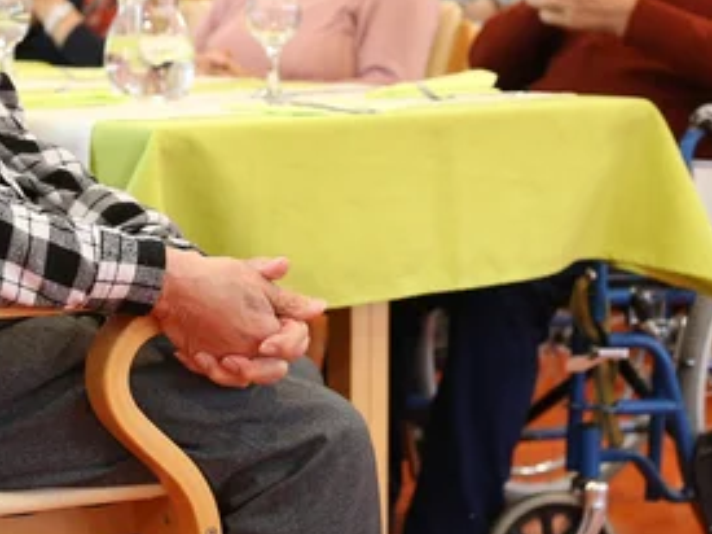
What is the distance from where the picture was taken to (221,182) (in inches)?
83.7

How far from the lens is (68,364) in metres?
1.79

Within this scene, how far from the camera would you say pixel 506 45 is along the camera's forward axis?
10.3ft

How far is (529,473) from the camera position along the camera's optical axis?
3.23 meters

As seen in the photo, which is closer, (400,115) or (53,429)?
(53,429)

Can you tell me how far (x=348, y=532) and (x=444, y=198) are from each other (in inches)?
23.8

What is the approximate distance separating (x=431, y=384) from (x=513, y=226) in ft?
2.21

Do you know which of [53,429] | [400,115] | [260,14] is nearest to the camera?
[53,429]

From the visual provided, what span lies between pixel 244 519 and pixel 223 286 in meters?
0.21

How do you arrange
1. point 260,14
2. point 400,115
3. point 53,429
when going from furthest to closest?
point 260,14
point 400,115
point 53,429

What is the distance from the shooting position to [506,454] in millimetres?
2617

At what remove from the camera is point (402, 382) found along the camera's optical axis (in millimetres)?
2971

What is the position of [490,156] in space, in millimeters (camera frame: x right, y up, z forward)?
(154, 127, 2365)

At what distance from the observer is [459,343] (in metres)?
2.60

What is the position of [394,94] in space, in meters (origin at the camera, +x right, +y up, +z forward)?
(0.05, 0.22, 2.57)

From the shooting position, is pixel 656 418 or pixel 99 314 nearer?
pixel 99 314

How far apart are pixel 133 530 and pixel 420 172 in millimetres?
649

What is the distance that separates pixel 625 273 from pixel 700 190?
153 mm

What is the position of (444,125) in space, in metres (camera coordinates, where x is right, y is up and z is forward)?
(0.10, 0.16, 2.30)

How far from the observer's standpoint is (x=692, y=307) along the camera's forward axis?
2817 mm

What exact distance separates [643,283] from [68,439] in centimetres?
121

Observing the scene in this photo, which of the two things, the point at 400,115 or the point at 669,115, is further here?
the point at 669,115

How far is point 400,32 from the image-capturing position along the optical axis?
359 cm
